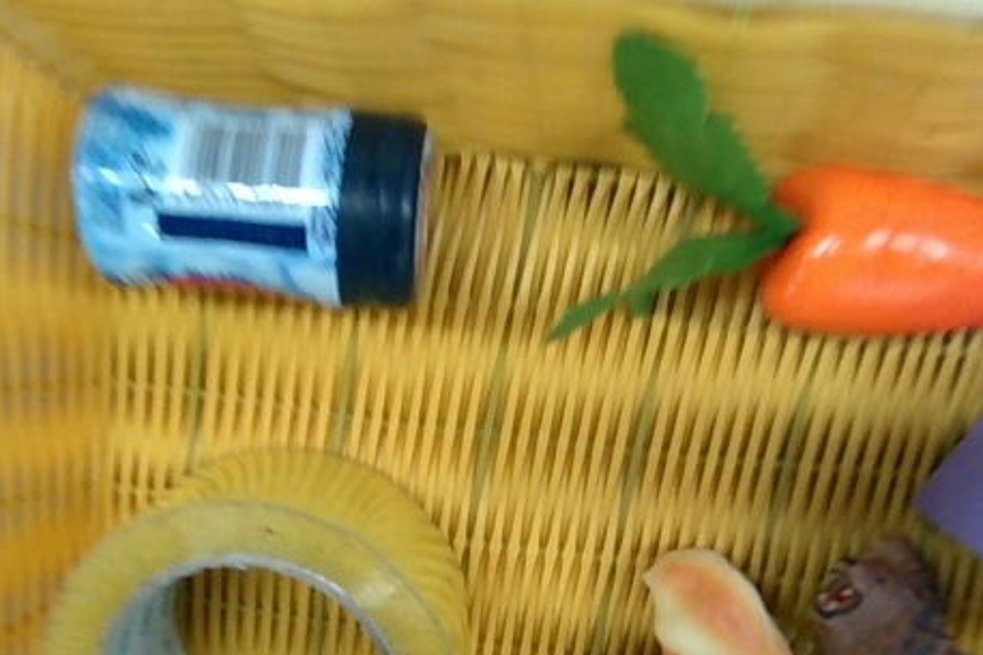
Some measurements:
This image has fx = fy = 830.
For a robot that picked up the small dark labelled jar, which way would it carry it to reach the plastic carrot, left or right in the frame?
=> Right
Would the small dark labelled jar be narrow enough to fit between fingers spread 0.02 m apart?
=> No
